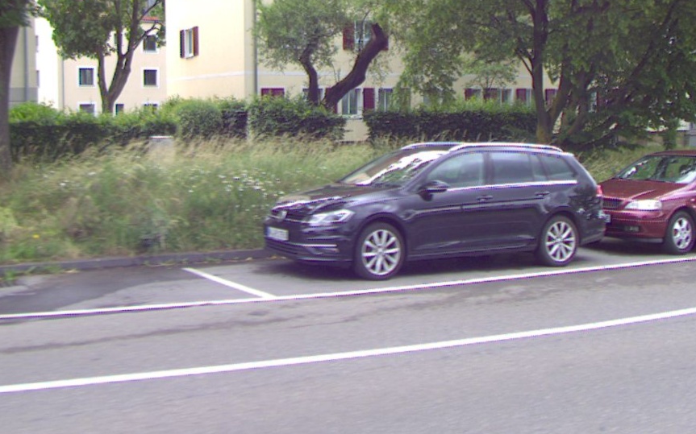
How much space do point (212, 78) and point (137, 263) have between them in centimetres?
2555

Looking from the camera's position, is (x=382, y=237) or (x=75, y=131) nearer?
(x=382, y=237)

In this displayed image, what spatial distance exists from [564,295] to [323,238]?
2.46 m

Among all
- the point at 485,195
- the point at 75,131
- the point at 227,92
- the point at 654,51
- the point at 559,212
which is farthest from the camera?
the point at 227,92

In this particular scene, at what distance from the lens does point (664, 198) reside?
11.5 m

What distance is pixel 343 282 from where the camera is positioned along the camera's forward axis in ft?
27.3

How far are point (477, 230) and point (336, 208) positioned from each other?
1780 millimetres

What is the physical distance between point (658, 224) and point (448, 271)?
3953 millimetres

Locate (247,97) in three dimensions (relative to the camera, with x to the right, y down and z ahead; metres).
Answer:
(-4.10, -4.64, 31.63)

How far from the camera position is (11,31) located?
14.5 meters

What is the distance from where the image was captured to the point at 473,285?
842 cm

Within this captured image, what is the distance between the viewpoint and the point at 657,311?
7.46 meters

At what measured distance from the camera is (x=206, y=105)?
27.3m

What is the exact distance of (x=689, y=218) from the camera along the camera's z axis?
11.9 metres

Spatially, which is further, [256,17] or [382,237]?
[256,17]

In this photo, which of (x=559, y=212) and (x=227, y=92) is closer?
(x=559, y=212)

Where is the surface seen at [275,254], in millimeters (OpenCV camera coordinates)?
(-925, 451, 9961)

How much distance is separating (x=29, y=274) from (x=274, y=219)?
2737 millimetres

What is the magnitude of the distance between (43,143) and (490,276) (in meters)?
14.2

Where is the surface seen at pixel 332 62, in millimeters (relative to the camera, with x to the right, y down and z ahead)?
(-701, -6349, 33561)

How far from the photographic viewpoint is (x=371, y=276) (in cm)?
867

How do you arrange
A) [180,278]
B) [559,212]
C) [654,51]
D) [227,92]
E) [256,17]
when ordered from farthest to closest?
[227,92] > [256,17] > [654,51] > [559,212] > [180,278]

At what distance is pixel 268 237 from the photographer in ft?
30.2
